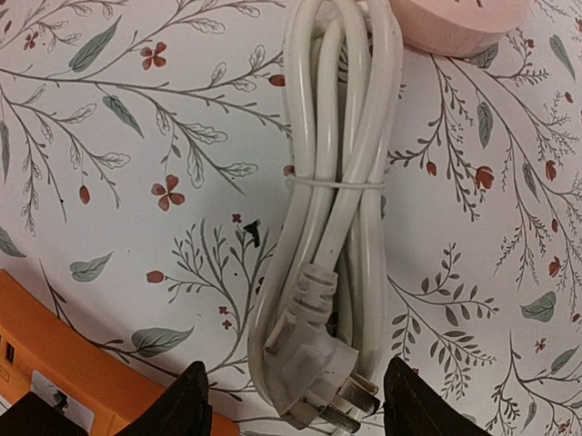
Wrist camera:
Input: To get the round pink socket hub closer to the gripper, should someone slide it left or right in the camera image?
(A) right
(B) left
Output: (B) left
Input: Were the long orange power strip and the plug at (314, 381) swapped, would the camera then see the plug to the left or right of the long orange power strip?
(A) left
(B) right
Output: (A) left
Input: Which horizontal direction in the camera image points from the plug toward the round pink socket hub: right or left?
(A) left
(B) right
Output: (B) right
Input: If one arm comes in from the left edge of the photo and another from the right, which arm is nearer to the long orange power strip, right or left?
(A) right
(B) left
Output: (B) left
